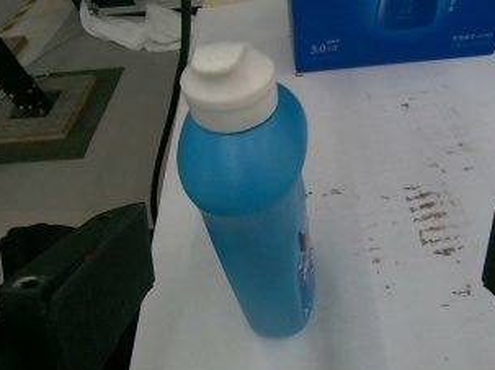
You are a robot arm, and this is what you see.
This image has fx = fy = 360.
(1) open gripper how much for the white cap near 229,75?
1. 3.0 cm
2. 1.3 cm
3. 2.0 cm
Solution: 1. 3.0 cm
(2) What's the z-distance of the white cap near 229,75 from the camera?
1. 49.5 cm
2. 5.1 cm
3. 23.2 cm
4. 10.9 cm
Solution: 4. 10.9 cm
